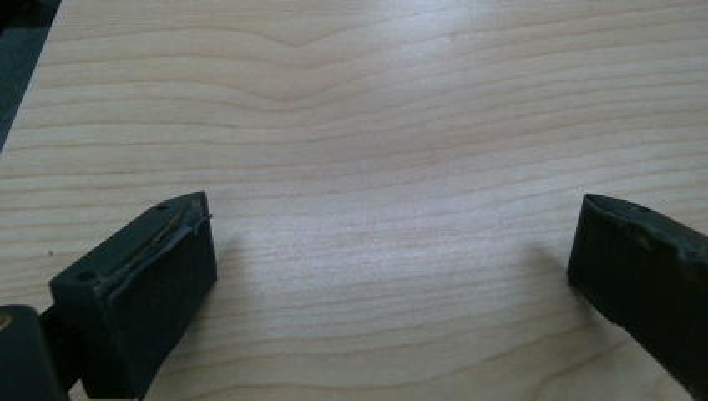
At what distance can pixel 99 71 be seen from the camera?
15.2 cm

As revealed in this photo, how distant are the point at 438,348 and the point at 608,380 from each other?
47mm

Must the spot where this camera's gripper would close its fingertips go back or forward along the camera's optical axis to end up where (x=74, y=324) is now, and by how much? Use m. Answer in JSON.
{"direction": "back", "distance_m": 0.053}

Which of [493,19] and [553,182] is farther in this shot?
[493,19]

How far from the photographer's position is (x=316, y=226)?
121 millimetres

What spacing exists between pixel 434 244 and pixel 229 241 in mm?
67

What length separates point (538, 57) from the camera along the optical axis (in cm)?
15.1

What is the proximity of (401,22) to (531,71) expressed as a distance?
60 mm

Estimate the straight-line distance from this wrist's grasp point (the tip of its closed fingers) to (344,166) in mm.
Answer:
27

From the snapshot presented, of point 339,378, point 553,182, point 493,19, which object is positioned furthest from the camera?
point 493,19

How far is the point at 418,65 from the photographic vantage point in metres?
0.15

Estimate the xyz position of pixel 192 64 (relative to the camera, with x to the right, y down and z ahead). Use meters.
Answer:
(-0.069, -0.058, 0.153)

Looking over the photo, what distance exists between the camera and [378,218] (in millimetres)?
122

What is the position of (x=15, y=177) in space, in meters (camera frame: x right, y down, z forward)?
(-0.123, -0.008, 0.130)

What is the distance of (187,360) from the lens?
10.3cm

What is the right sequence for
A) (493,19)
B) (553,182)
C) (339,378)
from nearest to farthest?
(339,378), (553,182), (493,19)

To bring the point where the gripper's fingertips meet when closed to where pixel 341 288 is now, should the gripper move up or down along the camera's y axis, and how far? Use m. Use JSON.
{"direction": "down", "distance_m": 0.025}

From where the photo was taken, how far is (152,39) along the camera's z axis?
0.525 ft

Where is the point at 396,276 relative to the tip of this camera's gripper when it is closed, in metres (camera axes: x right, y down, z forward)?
(0.003, 0.022, 0.002)

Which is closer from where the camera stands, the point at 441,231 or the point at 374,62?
the point at 441,231

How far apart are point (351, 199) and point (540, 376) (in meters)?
0.08

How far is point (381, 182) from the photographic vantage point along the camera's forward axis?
127 millimetres

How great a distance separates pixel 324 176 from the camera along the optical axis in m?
0.13

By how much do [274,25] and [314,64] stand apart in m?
0.03

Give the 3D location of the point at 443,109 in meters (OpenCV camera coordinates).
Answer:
(0.035, -0.035, 0.140)

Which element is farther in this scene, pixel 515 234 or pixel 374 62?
pixel 374 62
